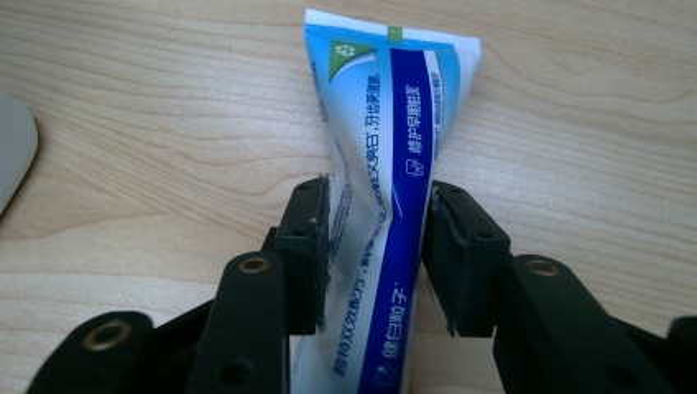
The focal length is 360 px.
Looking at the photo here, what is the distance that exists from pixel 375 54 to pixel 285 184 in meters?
0.056

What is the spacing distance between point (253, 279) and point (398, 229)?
0.035m

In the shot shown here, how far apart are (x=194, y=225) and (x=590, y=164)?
0.141 m

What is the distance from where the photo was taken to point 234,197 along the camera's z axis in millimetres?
128

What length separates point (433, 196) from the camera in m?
0.090

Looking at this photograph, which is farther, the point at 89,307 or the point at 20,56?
the point at 20,56

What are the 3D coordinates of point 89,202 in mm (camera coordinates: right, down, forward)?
(-94, 2, 130)

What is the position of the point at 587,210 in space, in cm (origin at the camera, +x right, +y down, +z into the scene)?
(8.2, 0.5, 12.1)

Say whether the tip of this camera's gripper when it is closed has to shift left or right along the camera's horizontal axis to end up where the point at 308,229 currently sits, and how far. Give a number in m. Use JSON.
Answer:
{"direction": "left", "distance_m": 0.017}

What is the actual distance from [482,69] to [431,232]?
0.254 feet

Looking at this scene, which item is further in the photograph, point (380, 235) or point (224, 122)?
point (224, 122)

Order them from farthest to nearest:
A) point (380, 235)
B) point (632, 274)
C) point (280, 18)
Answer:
point (280, 18), point (632, 274), point (380, 235)

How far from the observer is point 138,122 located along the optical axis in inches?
5.32

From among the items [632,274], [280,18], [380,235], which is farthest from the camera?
[280,18]

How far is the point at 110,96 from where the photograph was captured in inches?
5.43

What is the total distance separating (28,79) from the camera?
0.141 m

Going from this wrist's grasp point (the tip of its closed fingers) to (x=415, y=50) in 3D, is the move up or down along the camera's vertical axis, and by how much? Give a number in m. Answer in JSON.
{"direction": "up", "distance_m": 0.046}

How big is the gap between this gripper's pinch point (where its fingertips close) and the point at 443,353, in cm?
4.9

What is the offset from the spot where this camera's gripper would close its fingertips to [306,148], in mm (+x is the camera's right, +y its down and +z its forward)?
(-24, -24, 18)

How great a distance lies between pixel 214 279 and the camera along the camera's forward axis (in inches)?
4.82

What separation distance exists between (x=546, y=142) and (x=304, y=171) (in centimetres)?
8.7

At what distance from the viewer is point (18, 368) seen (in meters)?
0.119

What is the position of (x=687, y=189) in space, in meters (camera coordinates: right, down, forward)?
(0.116, -0.002, 0.121)

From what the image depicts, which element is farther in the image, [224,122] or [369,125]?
[224,122]

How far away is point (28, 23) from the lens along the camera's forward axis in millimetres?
146

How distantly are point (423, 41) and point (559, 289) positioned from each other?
0.073 meters

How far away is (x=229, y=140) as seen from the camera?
0.434 feet
